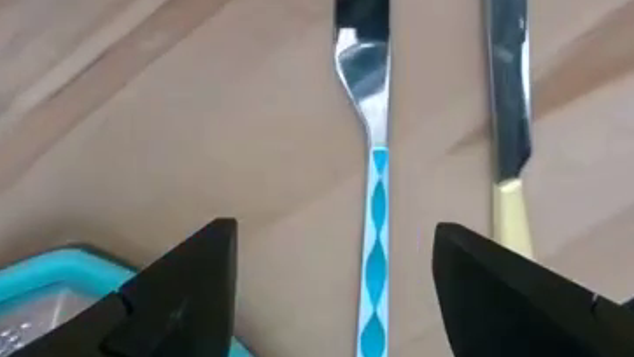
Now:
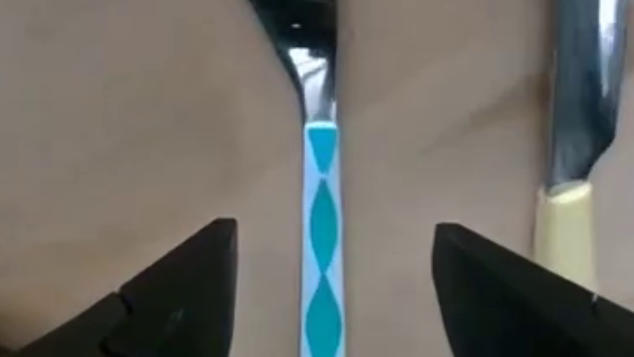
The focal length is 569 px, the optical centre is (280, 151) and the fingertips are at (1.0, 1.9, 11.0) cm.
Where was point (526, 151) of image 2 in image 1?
[485, 162]
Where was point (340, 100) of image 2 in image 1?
[389, 135]
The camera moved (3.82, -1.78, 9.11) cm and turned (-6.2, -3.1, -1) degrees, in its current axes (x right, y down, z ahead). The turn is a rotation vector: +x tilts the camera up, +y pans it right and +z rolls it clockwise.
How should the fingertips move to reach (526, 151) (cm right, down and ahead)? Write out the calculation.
Match in image 1: (485, 162)
Lens distortion: small
With the camera's turn undone = (485, 162) rotated by (6.2, 3.1, 1) degrees = (522, 104)
Parallax in y = 104 - 151 = -47 px
Pixels from centre = 104 - 151 = -47 px
Depth = (focal length · move down - pixels from centre · move ahead) / parallax = (569 · (-1.78) - (-47) · 9.11) / (-47) = (-1012.82 - (-428.17)) / (-47) = -584.65 / (-47) = 12.4 cm
Right of the camera = (x - centre x) · depth / focal length = (526 - 280) · 12.4 / 569 = 5.4 cm
Down from the camera = (y - centre y) · depth / focal length = (151 - 151) · 12.4 / 569 = 0.0 cm
Offset = (right, down, depth) - fingertips = (5.4, 0.0, 12.4) - (1.0, 1.9, 11.0) = (4.4, -1.9, 1.4) cm
Between the fingers? no
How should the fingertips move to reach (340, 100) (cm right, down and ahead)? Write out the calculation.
Match in image 1: (389, 135)
Lens distortion: small
With the camera's turn undone = (389, 135) rotated by (6.2, 3.1, 1) degrees = (423, 75)
Parallax in x = 423 - 340 = 83 px
Pixels from centre = 423 - 280 = 143 px
Depth = (focal length · move right - pixels from centre · move ahead) / parallax = (569 · 3.82 - 143 · 9.11) / 83 = (2173.58 - 1302.73) / 83 = 870.85 / 83 = 10.5 cm
Right of the camera = (x - centre x) · depth / focal length = (340 - 280) · 10.5 / 569 = 1.1 cm
Down from the camera = (y - centre y) · depth / focal length = (100 - 151) · 10.5 / 569 = -0.9 cm
Offset = (right, down, depth) - fingertips = (1.1, -0.9, 10.5) - (1.0, 1.9, 11.0) = (0.1, -2.8, -0.5) cm
Between the fingers? no
